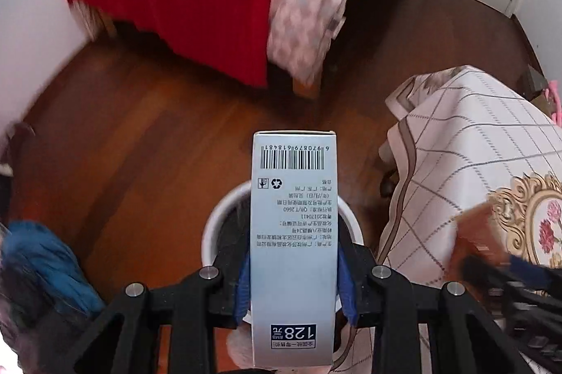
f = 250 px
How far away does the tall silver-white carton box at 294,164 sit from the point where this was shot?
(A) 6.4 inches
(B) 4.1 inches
B
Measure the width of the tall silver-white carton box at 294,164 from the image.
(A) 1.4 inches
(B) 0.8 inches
A
